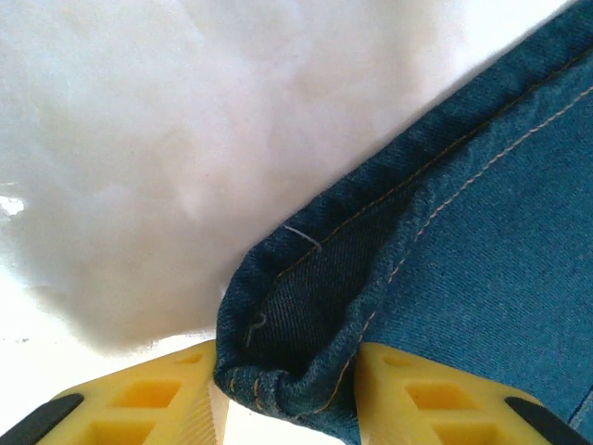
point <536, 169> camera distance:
11 centimeters.
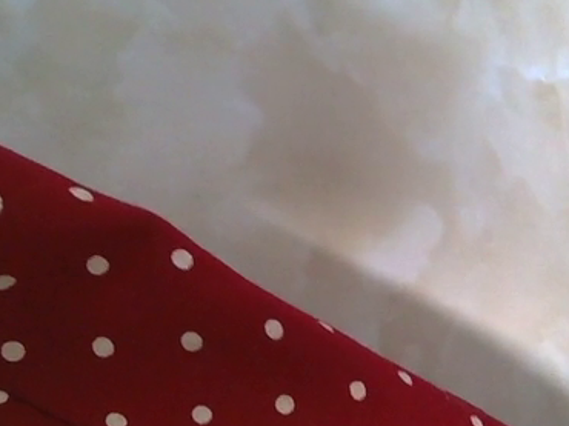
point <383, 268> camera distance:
13 centimeters.
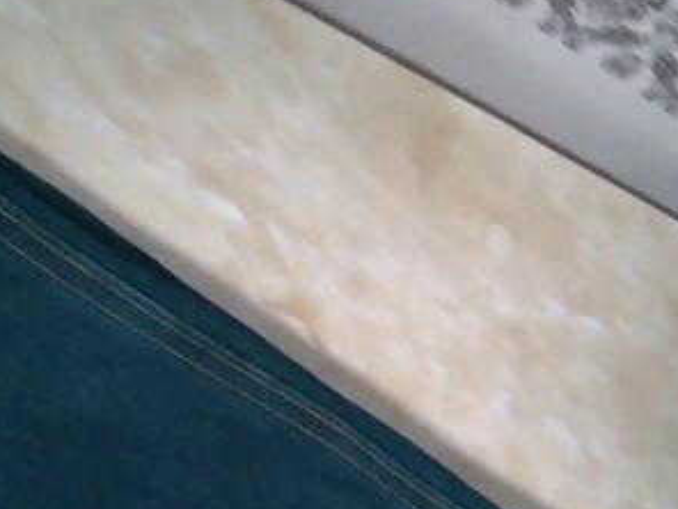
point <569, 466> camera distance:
36 centimeters.
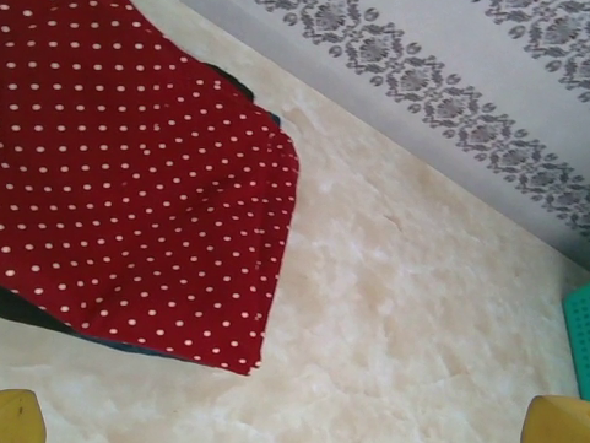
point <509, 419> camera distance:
53 centimeters.
